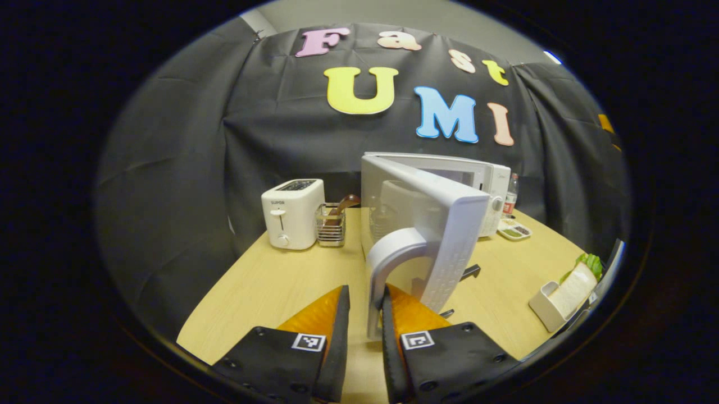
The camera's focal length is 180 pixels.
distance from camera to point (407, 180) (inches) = 5.4
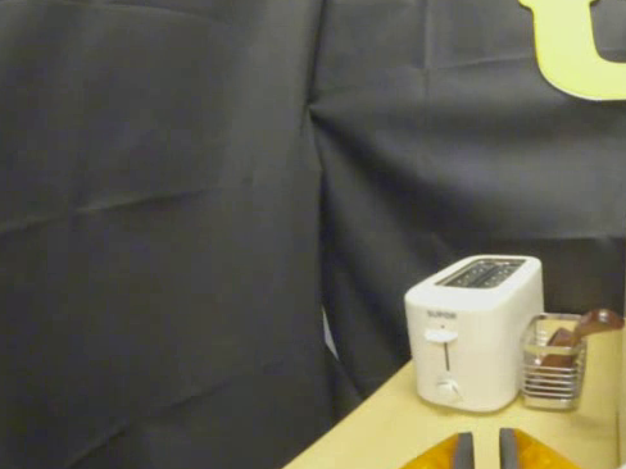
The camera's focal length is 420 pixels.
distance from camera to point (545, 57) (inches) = 24.9
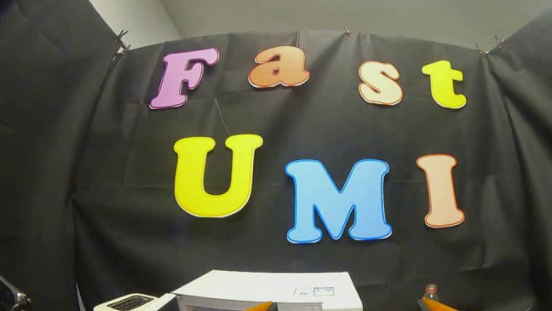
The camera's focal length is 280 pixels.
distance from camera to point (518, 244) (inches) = 25.7
